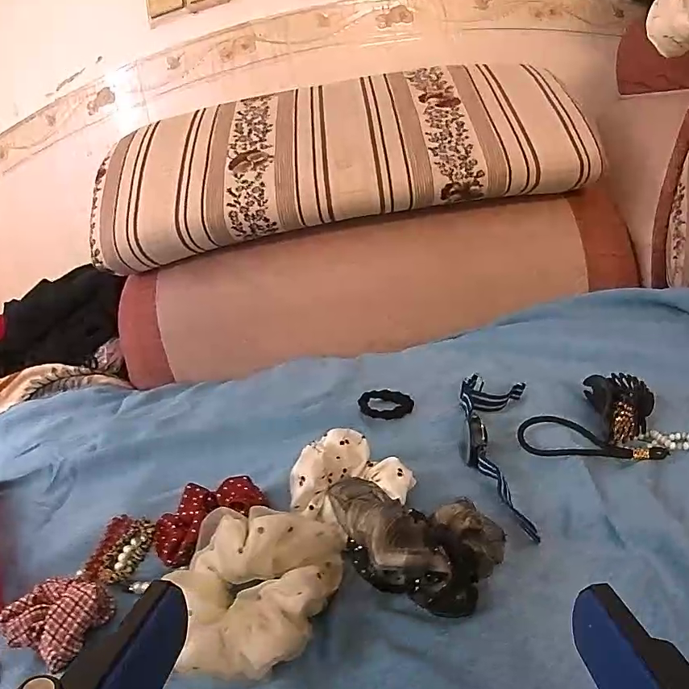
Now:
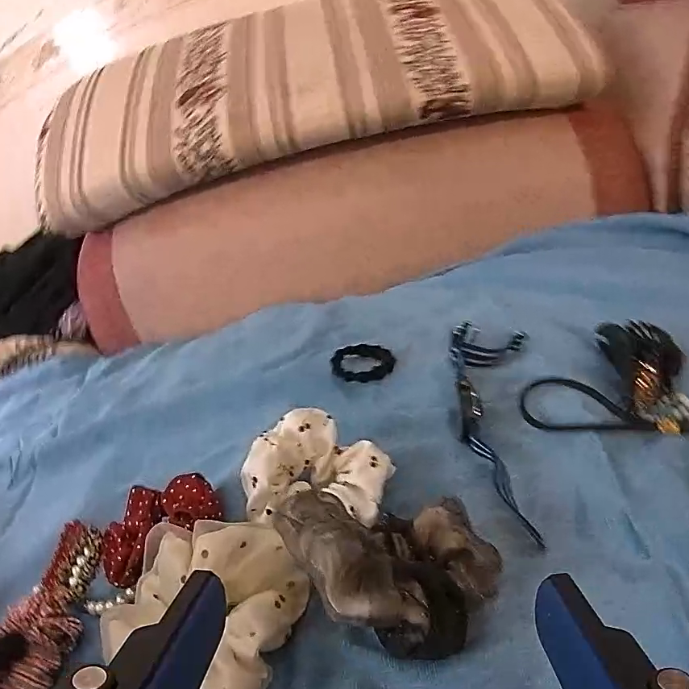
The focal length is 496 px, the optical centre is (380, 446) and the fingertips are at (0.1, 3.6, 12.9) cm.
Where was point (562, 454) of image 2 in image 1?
[553, 474]
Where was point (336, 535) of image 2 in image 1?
[379, 507]
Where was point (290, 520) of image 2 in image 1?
[337, 503]
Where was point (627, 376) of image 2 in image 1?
[608, 416]
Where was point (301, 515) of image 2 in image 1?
[350, 495]
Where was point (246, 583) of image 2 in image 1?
[292, 559]
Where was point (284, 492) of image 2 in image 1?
[326, 491]
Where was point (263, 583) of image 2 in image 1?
[306, 559]
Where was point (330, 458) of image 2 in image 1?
[363, 470]
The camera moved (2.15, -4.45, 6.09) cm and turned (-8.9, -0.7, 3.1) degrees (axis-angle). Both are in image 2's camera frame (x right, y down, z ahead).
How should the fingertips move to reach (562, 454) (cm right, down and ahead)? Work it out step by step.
Same point in image 1: (553, 474)
Lens distortion: small
Corrected for the turn = (553, 474) rotated by (8.9, 0.7, -3.1) degrees = (560, 387)
Shift in y = 387 − 454 = -67 px
Pixels from centre = 387 − 446 = -59 px
Depth = (focal length × move down − pixels from centre × move ahead) / shift = (496 × (-4.45) − (-59) × 6.09) / (-67) = (-2207.2 − (-359.31)) / (-67) = -1847.89 / (-67) = 27.6 cm
Right of the camera ≈ 10.6 cm
Down from the camera ≈ 0.5 cm
Offset = (right, down, depth) − fingertips = (10.6, 0.5, 27.6) − (0.1, 3.6, 12.9) = (10.5, -3.1, 14.7) cm
Would the fingertips close on that exact spot? no
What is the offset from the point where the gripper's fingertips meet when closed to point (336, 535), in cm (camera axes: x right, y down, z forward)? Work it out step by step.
Same point in image 1: (379, 507)
Lens distortion: small
Corrected for the turn = (379, 507) rotated by (8.9, 0.7, -3.1) degrees = (386, 429)
Shift in y = 429 − 535 = -106 px
Pixels from centre = 429 − 446 = -17 px
Depth = (focal length × move down − pixels from centre × move ahead) / shift = (496 × (-4.45) − (-17) × 6.09) / (-106) = (-2207.2 − (-103.53)) / (-106) = -2103.67 / (-106) = 19.8 cm
Right of the camera = (x − centre x) × depth / focal length = (336 − 380) × 19.8 / 496 = -1.8 cm
Down from the camera = (y − centre y) × depth / focal length = (535 − 446) × 19.8 / 496 = 3.6 cm
Offset = (right, down, depth) − fingertips = (-1.8, 3.6, 19.8) − (0.1, 3.6, 12.9) = (-1.9, 0.0, 6.9) cm
Would the fingertips close on that exact spot? no
